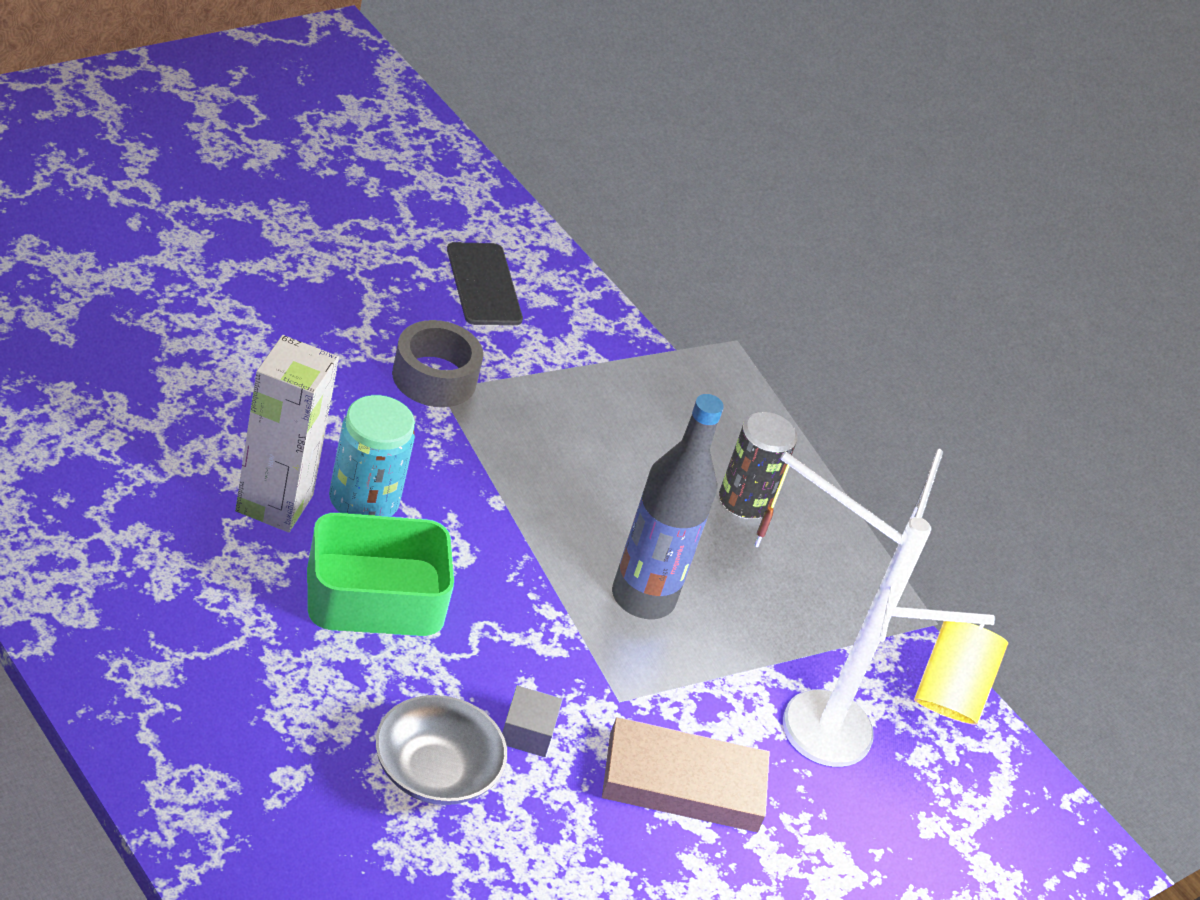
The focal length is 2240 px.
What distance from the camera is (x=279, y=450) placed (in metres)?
2.428

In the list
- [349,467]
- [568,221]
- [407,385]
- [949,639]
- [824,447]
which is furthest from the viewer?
[568,221]

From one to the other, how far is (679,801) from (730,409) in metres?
0.653

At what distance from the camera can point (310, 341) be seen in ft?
8.992

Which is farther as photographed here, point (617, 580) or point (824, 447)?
point (824, 447)

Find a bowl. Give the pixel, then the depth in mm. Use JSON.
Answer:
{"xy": [440, 749], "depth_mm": 2328}

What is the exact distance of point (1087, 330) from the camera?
4.545m

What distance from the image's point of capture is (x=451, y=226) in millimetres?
2963

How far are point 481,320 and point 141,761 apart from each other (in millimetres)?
816

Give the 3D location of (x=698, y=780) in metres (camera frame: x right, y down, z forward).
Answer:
(0.103, 0.345, 2.338)

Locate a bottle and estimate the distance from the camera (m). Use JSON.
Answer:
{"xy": [670, 519], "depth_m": 2.421}

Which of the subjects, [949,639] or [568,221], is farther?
[568,221]

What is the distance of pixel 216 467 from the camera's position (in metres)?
2.554

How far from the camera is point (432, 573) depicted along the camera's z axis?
250.4 cm

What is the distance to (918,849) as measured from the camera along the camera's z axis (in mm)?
2376

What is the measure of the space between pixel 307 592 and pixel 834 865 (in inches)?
25.12

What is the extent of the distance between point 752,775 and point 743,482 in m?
0.416

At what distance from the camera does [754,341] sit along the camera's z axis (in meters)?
4.287

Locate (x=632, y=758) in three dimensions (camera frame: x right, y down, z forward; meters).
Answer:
(0.034, 0.322, 2.340)
